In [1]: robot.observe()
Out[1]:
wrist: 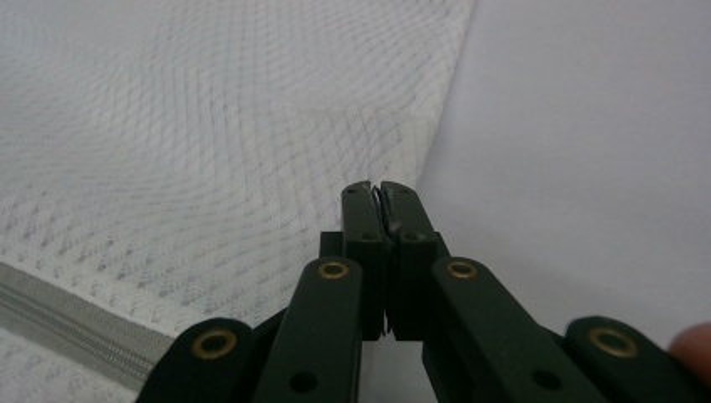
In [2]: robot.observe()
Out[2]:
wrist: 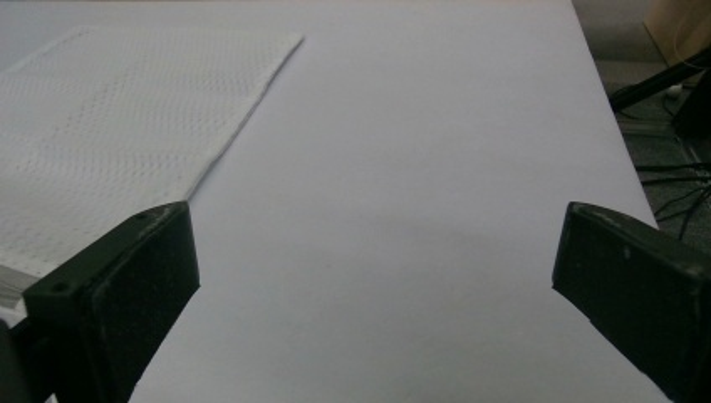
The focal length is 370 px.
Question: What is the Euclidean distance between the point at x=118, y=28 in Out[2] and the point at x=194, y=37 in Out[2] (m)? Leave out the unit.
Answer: 0.124

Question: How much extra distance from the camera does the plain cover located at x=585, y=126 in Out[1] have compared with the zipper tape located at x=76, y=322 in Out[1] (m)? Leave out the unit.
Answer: 0.045

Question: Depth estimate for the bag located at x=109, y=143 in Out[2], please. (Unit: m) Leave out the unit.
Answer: 0.264

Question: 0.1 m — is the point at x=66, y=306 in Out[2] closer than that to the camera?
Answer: yes

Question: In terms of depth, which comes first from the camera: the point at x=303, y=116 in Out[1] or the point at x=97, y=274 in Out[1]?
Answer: point at x=97, y=274 in Out[1]

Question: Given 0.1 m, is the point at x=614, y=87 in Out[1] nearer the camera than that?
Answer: no

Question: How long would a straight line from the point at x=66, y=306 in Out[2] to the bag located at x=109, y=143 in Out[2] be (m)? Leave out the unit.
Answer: 0.255

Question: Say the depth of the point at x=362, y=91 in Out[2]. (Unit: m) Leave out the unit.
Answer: 0.276

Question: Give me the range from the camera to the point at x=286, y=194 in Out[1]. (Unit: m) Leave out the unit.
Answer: 0.125

